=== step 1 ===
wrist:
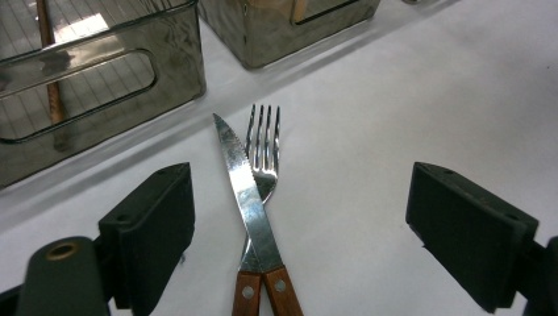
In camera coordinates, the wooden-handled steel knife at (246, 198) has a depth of 174 mm.
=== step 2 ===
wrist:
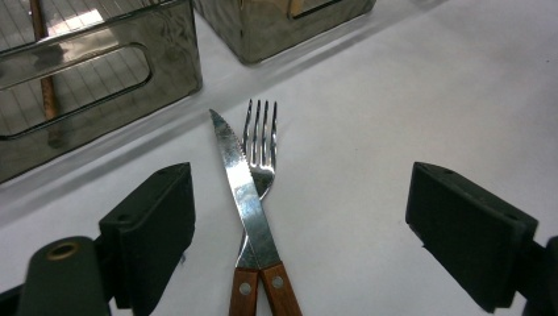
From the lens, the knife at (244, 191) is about 173 mm away.
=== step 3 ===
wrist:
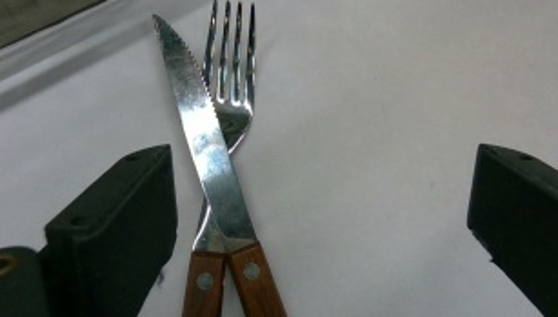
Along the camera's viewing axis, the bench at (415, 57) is 193 mm out.
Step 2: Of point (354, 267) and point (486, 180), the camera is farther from point (486, 180).
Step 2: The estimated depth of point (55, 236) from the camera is 156 mm.
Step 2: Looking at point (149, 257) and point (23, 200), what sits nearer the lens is point (149, 257).
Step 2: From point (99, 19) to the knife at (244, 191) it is 188 mm.
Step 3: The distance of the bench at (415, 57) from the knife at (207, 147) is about 112 mm.
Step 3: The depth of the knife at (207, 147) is 162 mm.
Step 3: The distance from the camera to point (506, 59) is 199 mm.
